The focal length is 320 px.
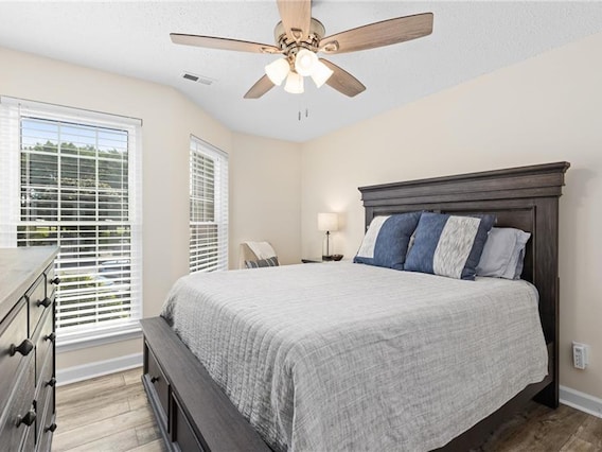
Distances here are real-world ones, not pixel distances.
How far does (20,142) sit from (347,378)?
2.82 metres

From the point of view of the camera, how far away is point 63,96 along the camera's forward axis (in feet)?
7.96

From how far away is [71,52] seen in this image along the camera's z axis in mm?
2290

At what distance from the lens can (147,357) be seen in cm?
216

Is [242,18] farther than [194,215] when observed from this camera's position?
No

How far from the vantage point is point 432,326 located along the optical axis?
138 centimetres

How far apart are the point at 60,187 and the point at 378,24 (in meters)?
2.56

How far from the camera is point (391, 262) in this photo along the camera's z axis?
2.65 meters

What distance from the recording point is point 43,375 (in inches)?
52.7

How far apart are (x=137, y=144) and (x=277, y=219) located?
7.60 feet

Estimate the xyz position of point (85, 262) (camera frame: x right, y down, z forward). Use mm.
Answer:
(-1817, 308, 2588)

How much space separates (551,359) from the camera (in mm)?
2142

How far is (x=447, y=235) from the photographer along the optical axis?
234 cm

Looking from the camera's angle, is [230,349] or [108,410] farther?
[108,410]

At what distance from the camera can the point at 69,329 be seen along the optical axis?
251 cm

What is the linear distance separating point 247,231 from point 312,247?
1014 millimetres

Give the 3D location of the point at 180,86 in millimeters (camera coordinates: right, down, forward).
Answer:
(-1131, -1305, 2920)

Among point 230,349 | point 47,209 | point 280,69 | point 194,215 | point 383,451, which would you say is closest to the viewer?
point 383,451

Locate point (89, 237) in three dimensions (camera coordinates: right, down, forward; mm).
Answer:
(-1799, 95, 2614)

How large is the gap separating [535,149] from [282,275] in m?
2.13

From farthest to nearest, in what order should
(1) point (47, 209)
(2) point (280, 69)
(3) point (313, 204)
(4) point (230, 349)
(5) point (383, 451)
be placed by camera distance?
(3) point (313, 204) > (1) point (47, 209) > (2) point (280, 69) > (4) point (230, 349) > (5) point (383, 451)

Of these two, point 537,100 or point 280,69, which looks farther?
point 537,100

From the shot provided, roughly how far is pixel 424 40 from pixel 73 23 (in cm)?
231
